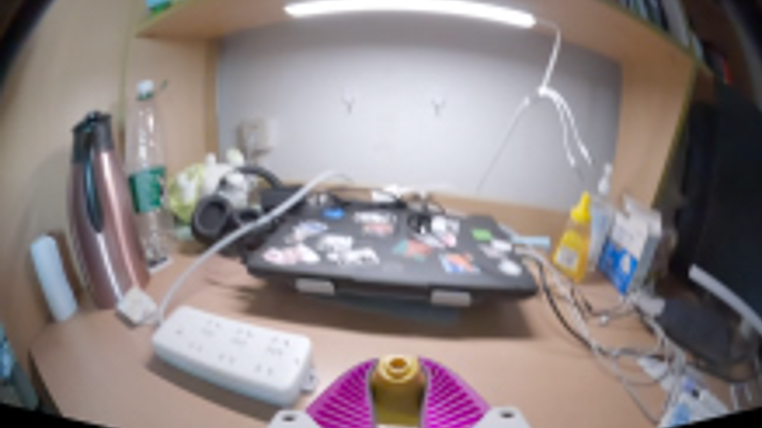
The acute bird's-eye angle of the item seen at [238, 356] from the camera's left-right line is 9°.
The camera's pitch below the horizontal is 20°.
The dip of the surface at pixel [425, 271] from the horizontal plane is 1°.
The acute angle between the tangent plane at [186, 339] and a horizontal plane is 1°.
